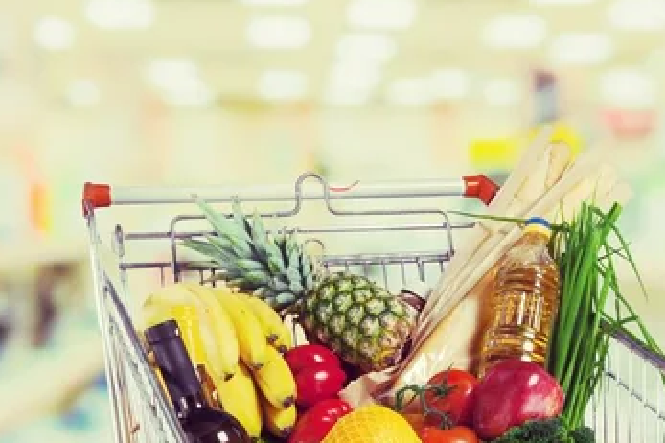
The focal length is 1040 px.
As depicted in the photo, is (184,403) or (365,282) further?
(365,282)

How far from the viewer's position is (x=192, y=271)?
1.43 meters

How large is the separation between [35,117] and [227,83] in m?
6.74

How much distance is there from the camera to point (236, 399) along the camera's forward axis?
1201mm

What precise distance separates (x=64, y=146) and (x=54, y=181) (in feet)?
23.9

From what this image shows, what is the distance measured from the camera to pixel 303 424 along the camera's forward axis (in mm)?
1168

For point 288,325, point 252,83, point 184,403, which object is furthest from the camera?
point 252,83

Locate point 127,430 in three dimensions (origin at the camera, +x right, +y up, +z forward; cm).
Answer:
(-21, -22, 107)

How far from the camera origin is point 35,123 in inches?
192

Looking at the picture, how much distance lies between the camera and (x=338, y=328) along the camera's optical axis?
1339 mm

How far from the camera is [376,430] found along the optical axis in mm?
952

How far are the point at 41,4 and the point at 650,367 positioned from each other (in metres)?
6.79

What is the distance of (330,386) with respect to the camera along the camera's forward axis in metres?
1.28

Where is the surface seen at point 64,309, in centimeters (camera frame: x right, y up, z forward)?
(-106, -35, 405)

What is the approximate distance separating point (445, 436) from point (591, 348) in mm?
299

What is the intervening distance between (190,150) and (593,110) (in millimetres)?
6348

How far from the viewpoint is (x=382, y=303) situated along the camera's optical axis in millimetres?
1340

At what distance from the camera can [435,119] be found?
1415 centimetres

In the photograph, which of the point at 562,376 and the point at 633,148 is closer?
the point at 562,376

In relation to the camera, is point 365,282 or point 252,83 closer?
point 365,282

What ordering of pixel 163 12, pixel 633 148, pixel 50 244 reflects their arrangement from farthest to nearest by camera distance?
pixel 163 12, pixel 633 148, pixel 50 244

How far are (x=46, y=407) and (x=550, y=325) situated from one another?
7.55 feet

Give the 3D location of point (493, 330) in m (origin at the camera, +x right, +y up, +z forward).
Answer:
(0.20, -0.13, 1.28)
